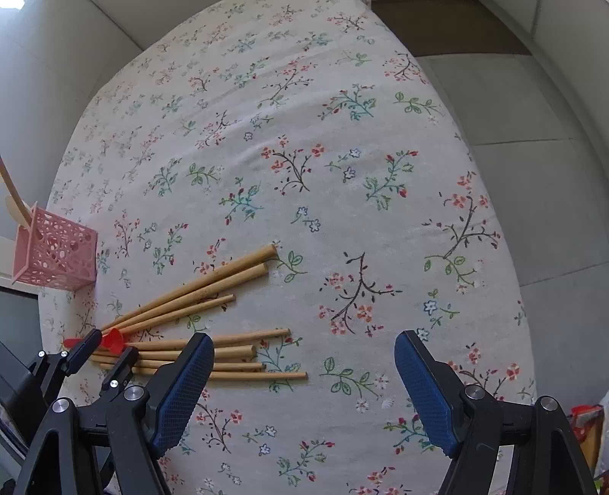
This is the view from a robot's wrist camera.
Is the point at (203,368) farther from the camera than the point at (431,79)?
no
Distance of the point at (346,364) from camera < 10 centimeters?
no
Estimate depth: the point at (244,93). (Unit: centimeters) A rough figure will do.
27 centimeters
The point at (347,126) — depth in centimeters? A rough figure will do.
21 centimeters
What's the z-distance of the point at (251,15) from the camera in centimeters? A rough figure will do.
31 centimeters
